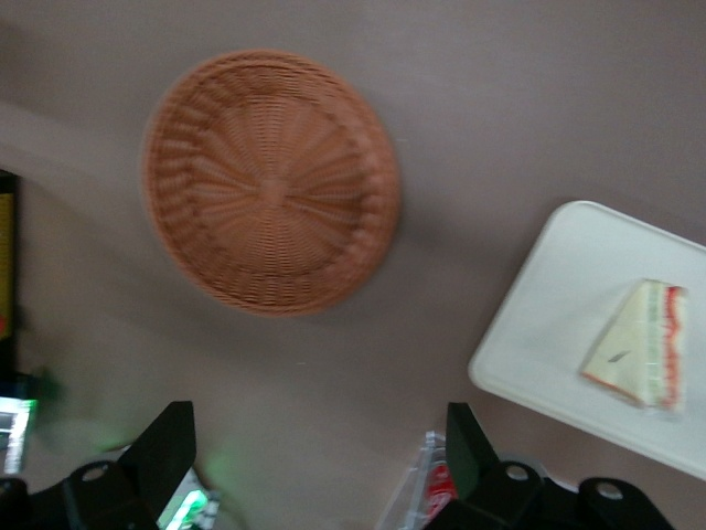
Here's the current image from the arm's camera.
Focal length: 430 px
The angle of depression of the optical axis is 70 degrees.
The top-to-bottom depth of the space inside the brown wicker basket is 0.04m.
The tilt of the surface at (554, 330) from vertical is 89 degrees.
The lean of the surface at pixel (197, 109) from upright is 38 degrees.
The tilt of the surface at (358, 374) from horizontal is 0 degrees.
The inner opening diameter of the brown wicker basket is 0.28m.
